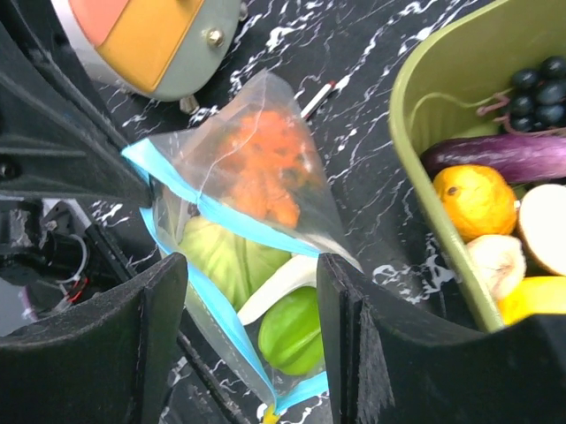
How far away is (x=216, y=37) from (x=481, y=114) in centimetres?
31.5

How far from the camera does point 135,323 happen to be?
8.6 cm

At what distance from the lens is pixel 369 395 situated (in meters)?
0.078

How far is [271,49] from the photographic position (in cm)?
51.6

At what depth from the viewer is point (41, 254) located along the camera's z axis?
1.355 feet

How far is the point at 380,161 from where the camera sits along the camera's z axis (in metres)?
0.422

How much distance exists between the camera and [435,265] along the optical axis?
37.3cm

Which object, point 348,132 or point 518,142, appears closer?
point 518,142

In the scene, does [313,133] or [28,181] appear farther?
[313,133]

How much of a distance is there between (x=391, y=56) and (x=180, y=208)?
0.365 metres

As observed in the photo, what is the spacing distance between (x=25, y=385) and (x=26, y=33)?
6.51 inches

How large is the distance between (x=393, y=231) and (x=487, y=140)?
0.122 metres

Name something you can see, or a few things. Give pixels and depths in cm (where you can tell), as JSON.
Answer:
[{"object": "green fruit", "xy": [291, 331], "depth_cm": 26.6}, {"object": "zipper strip", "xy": [189, 199], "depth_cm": 17.8}, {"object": "orange fruit", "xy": [476, 199], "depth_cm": 27.9}, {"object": "pale-green cabbage", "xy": [228, 256]}, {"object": "purple eggplant", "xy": [533, 155], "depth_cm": 31.3}]

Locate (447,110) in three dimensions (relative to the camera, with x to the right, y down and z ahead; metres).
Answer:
(0.138, -0.085, 0.324)

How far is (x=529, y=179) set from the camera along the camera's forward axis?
1.056 feet

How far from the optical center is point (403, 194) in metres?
0.403

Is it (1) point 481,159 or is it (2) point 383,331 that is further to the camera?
(1) point 481,159

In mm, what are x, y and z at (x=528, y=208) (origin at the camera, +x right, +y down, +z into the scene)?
(189, -2, 299)
